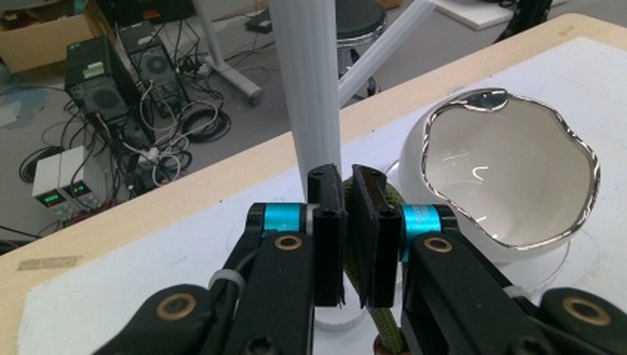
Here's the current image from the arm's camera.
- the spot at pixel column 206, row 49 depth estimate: 1.92 m
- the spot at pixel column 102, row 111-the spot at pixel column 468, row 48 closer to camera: the spot at pixel column 102, row 111
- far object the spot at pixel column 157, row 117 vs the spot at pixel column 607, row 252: the spot at pixel column 157, row 117
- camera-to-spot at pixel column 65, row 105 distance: 1.74 m
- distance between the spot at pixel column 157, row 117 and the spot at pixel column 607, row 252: 1.65 m
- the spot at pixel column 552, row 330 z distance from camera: 0.05 m
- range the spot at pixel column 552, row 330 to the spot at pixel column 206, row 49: 2.14 m
